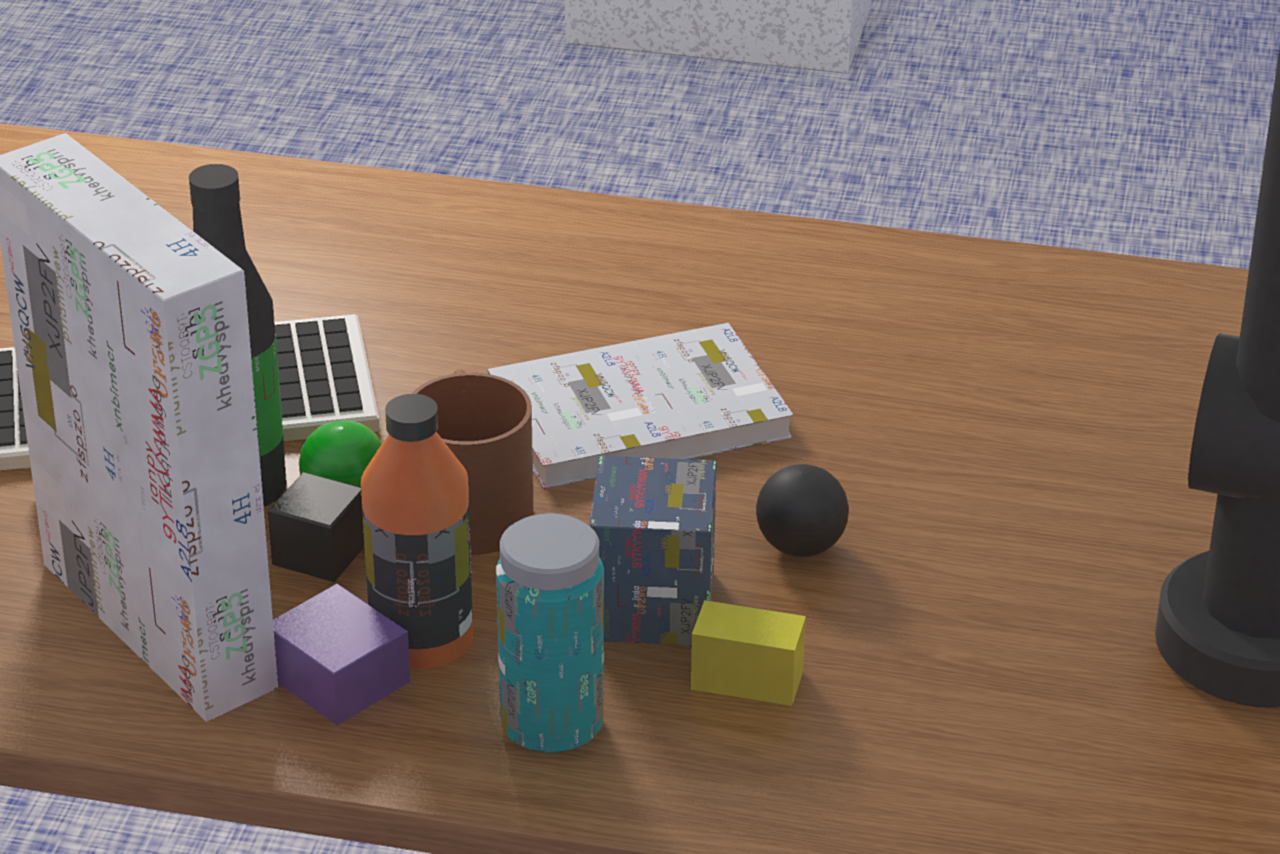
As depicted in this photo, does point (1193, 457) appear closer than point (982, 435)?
Yes

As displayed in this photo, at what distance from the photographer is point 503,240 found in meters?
2.17

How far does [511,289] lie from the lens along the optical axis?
2113 mm

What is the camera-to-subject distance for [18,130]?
2.30 m

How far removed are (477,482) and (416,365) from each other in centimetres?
22.8

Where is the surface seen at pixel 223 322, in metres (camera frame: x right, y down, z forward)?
(-0.224, -0.056, 1.588)

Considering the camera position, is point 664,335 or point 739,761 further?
point 664,335

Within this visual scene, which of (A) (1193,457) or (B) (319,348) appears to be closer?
(A) (1193,457)

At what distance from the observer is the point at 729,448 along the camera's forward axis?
1951 mm

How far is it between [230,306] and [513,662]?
260mm

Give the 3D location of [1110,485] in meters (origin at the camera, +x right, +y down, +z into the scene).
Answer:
(0.307, 0.038, 1.921)

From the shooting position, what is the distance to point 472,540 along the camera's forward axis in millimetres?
1849

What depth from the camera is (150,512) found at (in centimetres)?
167.4

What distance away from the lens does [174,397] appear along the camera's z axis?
159.0 centimetres

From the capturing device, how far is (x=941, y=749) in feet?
5.60

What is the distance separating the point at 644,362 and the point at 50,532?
0.43 m

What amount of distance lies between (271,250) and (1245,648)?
800mm

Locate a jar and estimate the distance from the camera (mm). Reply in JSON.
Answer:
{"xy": [550, 633], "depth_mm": 1643}

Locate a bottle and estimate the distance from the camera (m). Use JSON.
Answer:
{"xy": [419, 534], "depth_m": 1.706}
